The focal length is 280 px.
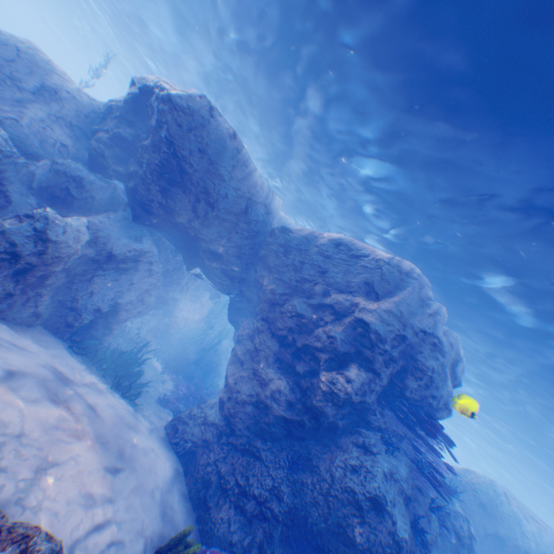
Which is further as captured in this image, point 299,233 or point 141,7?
point 141,7

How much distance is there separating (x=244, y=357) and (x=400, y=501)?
5495 millimetres

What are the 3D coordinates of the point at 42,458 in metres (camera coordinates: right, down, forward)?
(-3.27, 2.54, 3.87)

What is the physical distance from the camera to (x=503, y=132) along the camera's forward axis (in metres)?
6.57

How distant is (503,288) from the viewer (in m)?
10.3

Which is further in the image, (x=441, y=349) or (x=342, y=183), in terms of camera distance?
(x=342, y=183)

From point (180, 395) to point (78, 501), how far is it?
9003 millimetres

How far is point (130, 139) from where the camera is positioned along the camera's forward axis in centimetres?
831

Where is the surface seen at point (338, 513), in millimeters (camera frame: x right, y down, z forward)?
(1343, 5138, 6012)

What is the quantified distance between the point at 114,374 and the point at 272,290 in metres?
6.12

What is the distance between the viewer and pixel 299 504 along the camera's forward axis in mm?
6500

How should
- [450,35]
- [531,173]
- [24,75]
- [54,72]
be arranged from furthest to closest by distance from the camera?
[54,72] > [24,75] > [531,173] > [450,35]

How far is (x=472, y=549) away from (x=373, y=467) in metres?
5.78

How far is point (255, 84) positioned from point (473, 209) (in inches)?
425

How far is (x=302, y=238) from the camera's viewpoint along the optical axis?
9352 millimetres

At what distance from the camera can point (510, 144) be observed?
6.66 meters

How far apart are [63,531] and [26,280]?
489 cm

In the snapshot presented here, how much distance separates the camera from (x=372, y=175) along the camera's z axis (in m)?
11.3

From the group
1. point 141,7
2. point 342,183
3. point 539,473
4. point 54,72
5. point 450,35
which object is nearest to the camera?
point 450,35

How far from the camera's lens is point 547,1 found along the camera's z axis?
4652 mm

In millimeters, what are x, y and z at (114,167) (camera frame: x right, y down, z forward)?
(-4811, -3246, 8211)

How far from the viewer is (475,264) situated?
1051 centimetres

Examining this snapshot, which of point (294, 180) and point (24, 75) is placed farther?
point (294, 180)
